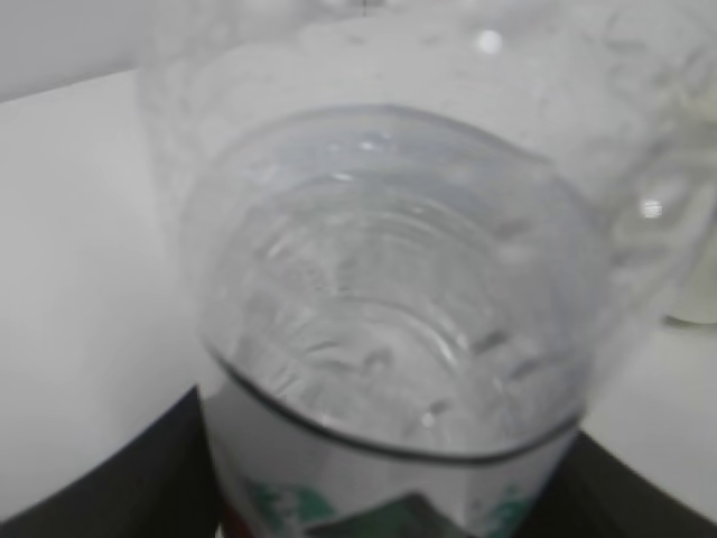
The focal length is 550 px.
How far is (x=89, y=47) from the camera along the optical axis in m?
0.361

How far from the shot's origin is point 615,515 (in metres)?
0.071

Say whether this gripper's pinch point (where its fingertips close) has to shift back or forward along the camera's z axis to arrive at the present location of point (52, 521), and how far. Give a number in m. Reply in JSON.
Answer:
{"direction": "back", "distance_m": 0.054}

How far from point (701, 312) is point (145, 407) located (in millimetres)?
210

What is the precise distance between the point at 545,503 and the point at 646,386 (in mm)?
137

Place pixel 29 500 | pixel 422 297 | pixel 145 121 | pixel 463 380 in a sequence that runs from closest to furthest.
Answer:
1. pixel 29 500
2. pixel 463 380
3. pixel 422 297
4. pixel 145 121

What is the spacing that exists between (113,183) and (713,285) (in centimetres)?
27.0

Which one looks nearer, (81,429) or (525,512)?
(525,512)

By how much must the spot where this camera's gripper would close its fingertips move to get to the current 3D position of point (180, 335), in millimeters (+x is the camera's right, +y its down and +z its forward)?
(-70, 1, 90)

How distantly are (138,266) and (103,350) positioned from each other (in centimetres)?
4.4

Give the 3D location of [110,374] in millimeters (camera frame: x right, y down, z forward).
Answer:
(-88, 44, 197)

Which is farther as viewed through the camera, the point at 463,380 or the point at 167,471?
the point at 463,380

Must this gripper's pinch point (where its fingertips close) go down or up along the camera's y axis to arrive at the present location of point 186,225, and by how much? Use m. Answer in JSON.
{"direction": "up", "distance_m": 0.043}

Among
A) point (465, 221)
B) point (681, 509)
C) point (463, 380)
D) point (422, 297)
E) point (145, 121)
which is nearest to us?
point (681, 509)

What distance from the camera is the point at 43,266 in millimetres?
235

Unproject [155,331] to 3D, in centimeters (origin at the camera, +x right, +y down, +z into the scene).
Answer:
(-7.8, 3.1, 21.2)

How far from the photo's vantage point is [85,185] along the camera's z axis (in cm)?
27.8

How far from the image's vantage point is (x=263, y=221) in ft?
0.888

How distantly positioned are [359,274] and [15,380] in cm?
13.7

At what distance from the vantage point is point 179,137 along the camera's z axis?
32.4 cm

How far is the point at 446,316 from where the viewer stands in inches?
9.31

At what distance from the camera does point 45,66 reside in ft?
1.147

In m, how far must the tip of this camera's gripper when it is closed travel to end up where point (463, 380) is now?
0.102

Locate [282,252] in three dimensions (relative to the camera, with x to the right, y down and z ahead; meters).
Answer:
(-0.035, 0.001, 0.256)

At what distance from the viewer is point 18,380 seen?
0.194 metres

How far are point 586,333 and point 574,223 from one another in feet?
0.244

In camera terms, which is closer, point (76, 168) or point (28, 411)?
point (28, 411)
